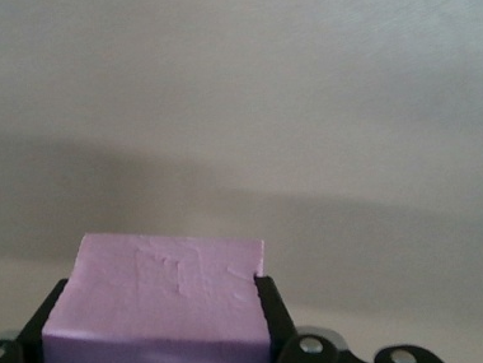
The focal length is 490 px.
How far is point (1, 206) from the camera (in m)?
0.277
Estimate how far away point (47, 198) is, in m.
0.274
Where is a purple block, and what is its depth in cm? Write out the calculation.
Position in the image: (158, 336)
Endpoints: (45, 327), (266, 327)
Span in pixels = 266 - 45 = 221 px
True span ~ 5.6 cm
Distance = focal length * true span / span in pixels = 490 * 5.6 / 221 = 12.4 cm
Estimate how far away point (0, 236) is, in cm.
28.1
